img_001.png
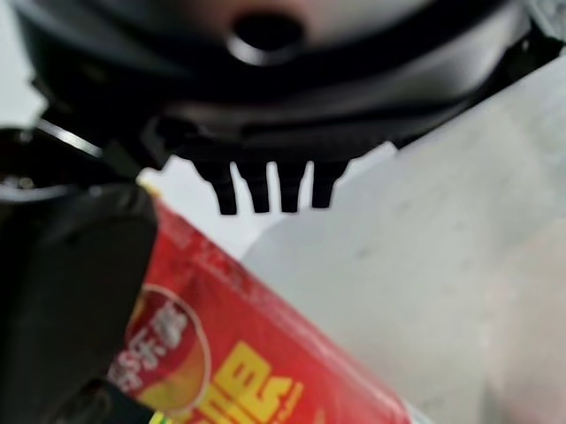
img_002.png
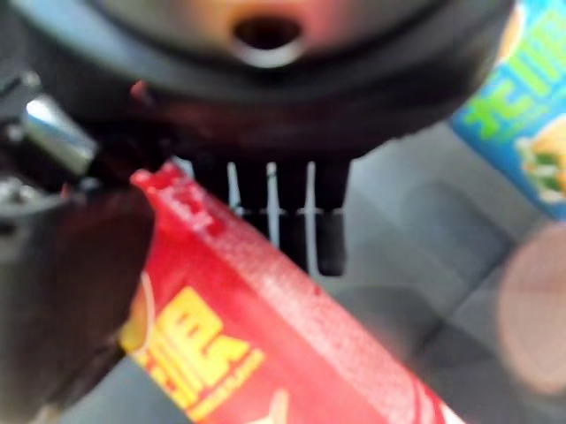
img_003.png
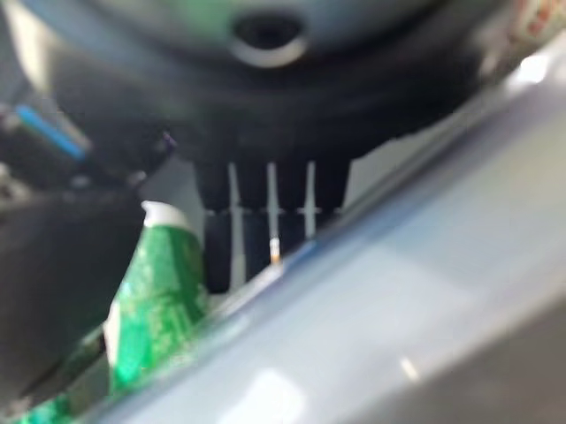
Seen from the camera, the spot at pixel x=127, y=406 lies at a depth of 5.6 centimetres.
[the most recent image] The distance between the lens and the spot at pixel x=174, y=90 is 4.9 centimetres.
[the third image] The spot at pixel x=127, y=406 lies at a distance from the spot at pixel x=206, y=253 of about 4.5 centimetres.
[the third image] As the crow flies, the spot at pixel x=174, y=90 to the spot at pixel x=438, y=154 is 5.7 centimetres.
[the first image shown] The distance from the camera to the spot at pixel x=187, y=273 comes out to 8.1 centimetres.
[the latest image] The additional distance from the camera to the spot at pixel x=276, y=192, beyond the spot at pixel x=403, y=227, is 4.3 centimetres.
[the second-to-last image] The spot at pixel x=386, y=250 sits 25.3 centimetres from the camera.
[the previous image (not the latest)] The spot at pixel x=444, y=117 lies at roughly 6.5 centimetres from the camera.
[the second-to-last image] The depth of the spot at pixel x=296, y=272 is 8.9 centimetres.
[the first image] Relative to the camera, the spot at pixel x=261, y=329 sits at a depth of 8.2 centimetres.
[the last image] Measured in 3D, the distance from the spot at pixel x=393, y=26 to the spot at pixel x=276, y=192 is 6.2 centimetres.
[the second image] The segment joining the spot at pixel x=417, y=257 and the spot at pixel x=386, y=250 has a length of 2.8 centimetres.
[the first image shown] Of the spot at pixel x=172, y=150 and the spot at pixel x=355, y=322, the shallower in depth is the spot at pixel x=172, y=150.
